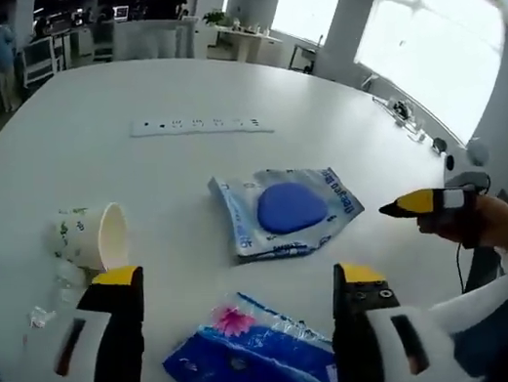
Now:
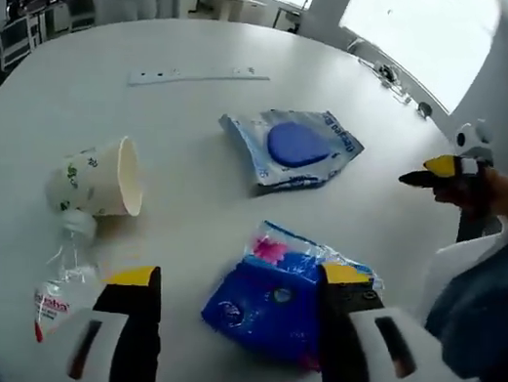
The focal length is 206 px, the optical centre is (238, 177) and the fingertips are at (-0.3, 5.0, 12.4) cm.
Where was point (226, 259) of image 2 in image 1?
[193, 323]
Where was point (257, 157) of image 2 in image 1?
[243, 225]
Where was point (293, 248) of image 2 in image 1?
[259, 321]
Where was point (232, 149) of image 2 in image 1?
[220, 215]
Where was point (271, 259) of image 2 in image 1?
[235, 330]
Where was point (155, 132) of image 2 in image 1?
[148, 191]
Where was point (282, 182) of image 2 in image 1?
[265, 252]
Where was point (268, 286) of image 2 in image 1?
[225, 355]
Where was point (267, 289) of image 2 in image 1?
[224, 357]
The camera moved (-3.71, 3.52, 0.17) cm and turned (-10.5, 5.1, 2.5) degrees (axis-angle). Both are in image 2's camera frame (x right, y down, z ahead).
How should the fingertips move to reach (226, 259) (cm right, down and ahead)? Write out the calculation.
Match in image 1: (193, 323)
Lens distortion: too large to triangulate
Depth ≈ 17.4 cm
Right of the camera ≈ -1.0 cm
Down from the camera ≈ 7.3 cm
From the fingertips = (right, down, depth) - fingertips = (-1.0, 7.3, 17.4) - (-0.3, 5.0, 12.4) = (-0.7, 2.3, 5.0) cm
Would the fingertips close on that exact spot? no
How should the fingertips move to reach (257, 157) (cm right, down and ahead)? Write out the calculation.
Match in image 1: (243, 225)
Lens distortion: small
Without the rotation = (243, 225) rotated by (10.5, -5.1, -2.5) degrees = (226, 187)
Disparity in x = 226 - 257 = -31 px
Pixels from centre = 226 - 238 = -12 px
Depth = (focal length · move right - pixels from centre · move ahead) / disparity = (206 · (-3.71) - (-12) · 0.17) / (-31) = (-764.26 - (-2.04)) / (-31) = -762.22 / (-31) = 24.6 cm
Right of the camera = (x - centre x) · depth / focal length = (257 - 238) · 24.6 / 206 = 2.3 cm
Down from the camera = (y - centre y) · depth / focal length = (157 - 177) · 24.6 / 206 = -2.4 cm
From the fingertips = (right, down, depth) - fingertips = (2.3, -2.4, 24.6) - (-0.3, 5.0, 12.4) = (2.6, -7.4, 12.2) cm
Would the fingertips close on that exact spot? no
